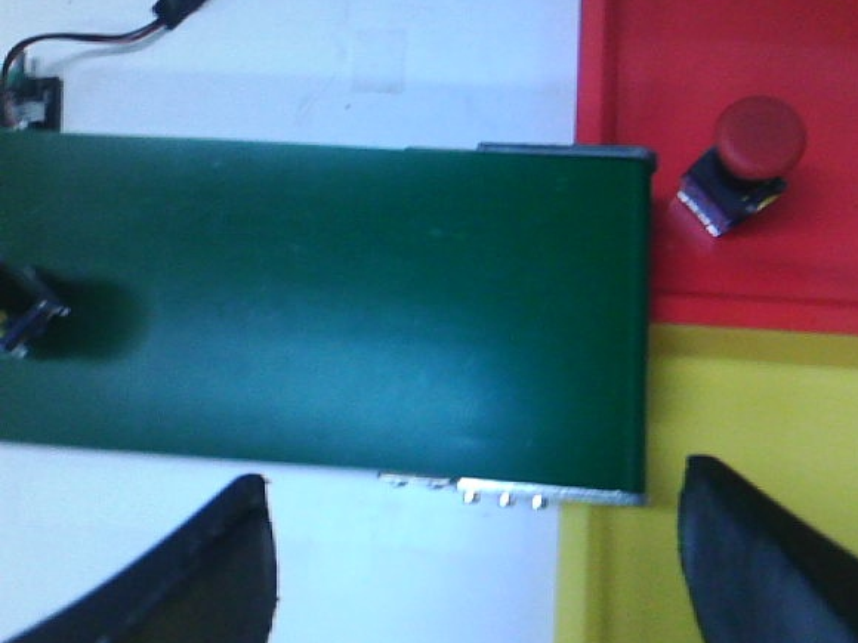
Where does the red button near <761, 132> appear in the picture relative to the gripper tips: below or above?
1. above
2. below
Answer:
1. above
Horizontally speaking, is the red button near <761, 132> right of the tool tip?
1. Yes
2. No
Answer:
1. Yes
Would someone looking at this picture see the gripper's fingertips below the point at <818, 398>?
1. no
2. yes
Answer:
2. yes
